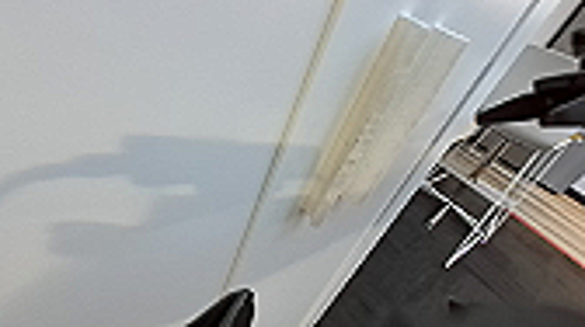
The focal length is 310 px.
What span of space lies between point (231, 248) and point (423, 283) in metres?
1.515

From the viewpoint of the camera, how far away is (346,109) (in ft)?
0.921

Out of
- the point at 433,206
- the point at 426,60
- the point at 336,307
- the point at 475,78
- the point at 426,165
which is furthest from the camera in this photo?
the point at 433,206

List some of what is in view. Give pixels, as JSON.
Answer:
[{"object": "white wire-frame rack", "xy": [489, 217]}]

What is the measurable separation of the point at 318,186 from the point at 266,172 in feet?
0.242

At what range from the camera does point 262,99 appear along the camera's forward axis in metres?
0.215

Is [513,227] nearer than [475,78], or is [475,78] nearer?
[475,78]

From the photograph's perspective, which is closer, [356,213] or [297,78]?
[297,78]

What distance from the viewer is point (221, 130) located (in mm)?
214

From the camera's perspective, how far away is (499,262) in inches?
73.41

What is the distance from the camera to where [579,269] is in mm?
2031

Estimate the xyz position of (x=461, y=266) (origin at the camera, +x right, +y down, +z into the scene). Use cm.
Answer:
(96.9, 52.7, 174.1)

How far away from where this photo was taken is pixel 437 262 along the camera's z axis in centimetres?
171.5

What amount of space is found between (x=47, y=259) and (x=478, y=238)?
2.276 metres

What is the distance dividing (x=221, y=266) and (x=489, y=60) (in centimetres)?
47.9

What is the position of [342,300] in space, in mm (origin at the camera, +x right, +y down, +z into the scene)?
(236, 558, 1348)

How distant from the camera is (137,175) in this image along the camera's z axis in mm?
195

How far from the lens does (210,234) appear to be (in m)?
0.288
